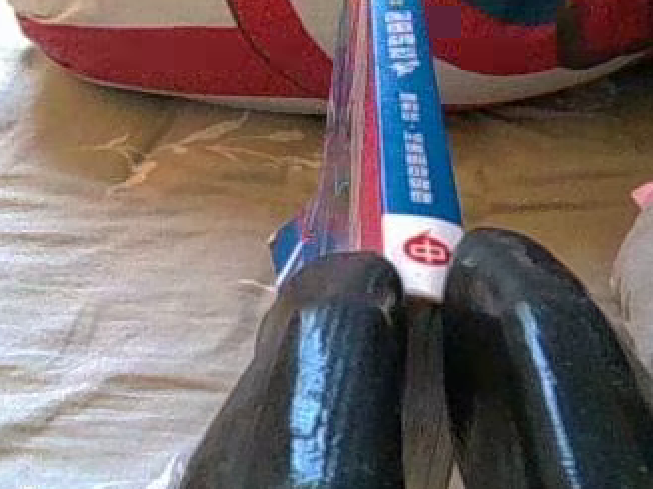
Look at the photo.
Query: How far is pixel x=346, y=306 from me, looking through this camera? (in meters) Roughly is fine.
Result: 0.07 meters
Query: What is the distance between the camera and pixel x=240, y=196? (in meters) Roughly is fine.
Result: 0.67 meters
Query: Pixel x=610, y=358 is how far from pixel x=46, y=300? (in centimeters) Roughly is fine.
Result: 58 centimeters
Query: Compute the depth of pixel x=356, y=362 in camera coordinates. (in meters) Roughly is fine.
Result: 0.07 meters
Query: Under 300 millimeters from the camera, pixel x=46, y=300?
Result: no
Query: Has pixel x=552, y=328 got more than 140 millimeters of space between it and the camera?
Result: no
